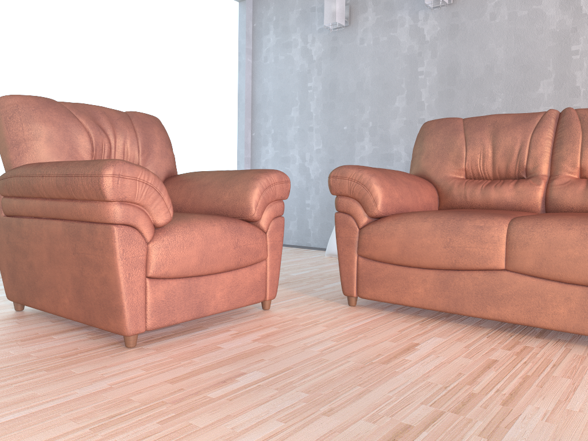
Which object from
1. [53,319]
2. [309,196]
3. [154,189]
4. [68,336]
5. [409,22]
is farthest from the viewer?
[309,196]

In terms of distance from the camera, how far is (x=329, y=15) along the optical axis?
13.7 feet

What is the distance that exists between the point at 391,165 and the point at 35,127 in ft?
8.97

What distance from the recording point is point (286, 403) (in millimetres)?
1277

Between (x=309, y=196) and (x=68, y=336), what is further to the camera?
(x=309, y=196)

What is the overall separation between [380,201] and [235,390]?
45.1 inches

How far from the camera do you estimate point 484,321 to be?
2.12m

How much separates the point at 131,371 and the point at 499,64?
3208mm

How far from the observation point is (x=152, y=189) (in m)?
1.69

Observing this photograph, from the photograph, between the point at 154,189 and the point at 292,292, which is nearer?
the point at 154,189

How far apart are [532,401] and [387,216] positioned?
1.07 metres

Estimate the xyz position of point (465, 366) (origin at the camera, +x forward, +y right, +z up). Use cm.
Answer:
(157, 53, -45)

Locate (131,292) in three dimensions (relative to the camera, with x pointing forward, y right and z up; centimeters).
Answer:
(165, -53, -23)

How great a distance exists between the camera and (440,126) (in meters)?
2.85

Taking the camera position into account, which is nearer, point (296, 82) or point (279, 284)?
point (279, 284)

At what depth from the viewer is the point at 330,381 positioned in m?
1.43

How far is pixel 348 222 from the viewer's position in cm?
232

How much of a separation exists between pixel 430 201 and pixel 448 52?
1.67 meters

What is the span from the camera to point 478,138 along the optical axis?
266 centimetres

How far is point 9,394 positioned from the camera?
4.29 feet

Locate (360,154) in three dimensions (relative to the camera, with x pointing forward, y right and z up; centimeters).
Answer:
(426, 56, 55)

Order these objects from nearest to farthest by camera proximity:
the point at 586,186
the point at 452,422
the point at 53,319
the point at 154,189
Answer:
the point at 452,422
the point at 154,189
the point at 53,319
the point at 586,186

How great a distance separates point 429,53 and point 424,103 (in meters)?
0.38
